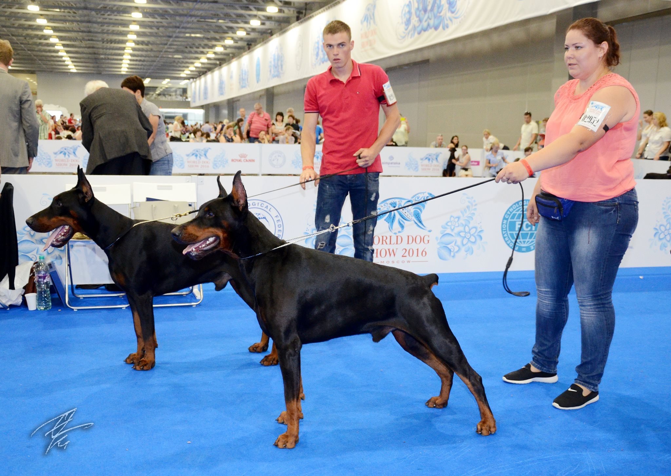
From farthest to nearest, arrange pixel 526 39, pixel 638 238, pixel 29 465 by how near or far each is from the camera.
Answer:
pixel 526 39 → pixel 638 238 → pixel 29 465

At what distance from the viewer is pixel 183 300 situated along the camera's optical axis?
4.51 meters

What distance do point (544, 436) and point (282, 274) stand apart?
131cm

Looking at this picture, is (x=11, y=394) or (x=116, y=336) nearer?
(x=11, y=394)

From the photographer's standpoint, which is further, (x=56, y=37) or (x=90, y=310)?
(x=56, y=37)

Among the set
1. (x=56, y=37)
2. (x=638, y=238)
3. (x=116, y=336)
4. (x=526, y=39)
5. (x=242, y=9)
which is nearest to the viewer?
(x=116, y=336)

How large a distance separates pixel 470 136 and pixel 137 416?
12856 millimetres

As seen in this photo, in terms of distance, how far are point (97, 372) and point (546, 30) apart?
1125 centimetres

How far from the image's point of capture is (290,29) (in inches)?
690

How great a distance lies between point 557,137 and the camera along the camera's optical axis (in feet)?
8.23

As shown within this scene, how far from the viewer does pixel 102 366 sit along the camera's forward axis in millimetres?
3037

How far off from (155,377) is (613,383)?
2434 millimetres

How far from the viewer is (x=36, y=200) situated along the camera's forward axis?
14.5ft

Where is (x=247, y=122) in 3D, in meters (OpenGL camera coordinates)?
(-2.09, 2.75, -13.05)

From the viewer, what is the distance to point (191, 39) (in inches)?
974

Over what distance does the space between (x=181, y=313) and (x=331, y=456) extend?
231 centimetres

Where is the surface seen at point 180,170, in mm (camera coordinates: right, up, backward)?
(-3000, 1318, -10648)

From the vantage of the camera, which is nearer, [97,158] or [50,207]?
[50,207]

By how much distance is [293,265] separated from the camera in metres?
2.27

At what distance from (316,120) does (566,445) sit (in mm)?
2218

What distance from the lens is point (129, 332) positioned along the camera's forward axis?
364 centimetres

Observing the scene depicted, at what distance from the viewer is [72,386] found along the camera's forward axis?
276 centimetres

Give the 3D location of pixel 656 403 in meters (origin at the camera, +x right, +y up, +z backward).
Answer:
(1.57, -0.81, -2.69)
